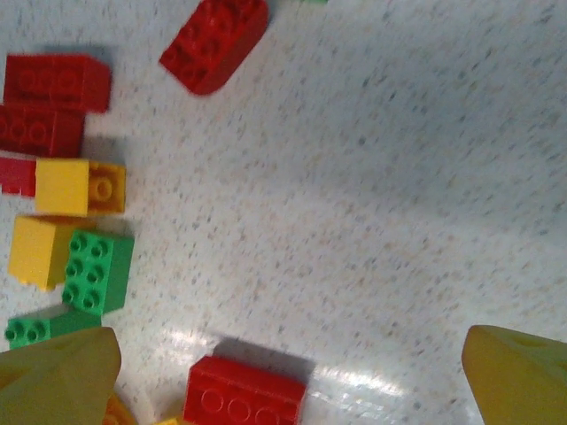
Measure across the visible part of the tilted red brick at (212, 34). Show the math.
Physical span ≈ 3.6 cm
Endpoints: (191, 17), (244, 59)
Span in the image = sqrt((244 - 191)^2 + (59 - 17)^2) = 68 px
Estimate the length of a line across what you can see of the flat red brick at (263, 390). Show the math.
Physical span ≈ 6.6 cm
Endpoints: (187, 390), (306, 390)
Span in the image = 306 - 187 = 119 px
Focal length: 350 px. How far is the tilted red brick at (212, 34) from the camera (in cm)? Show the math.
Distance from the camera = focal length * physical span / span in the image = 350 * 3.6 / 68 = 18.5 cm
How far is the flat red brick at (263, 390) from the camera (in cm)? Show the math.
Distance from the camera = focal length * physical span / span in the image = 350 * 6.6 / 119 = 19.4 cm
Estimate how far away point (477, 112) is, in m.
0.173
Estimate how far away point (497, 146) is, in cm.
17.1
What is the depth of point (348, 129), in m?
0.190
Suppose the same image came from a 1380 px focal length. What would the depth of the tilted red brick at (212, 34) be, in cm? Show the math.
Distance from the camera = focal length * physical span / span in the image = 1380 * 3.6 / 68 = 73.1 cm
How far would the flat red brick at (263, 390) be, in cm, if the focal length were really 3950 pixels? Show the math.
Distance from the camera = focal length * physical span / span in the image = 3950 * 6.6 / 119 = 219.1 cm
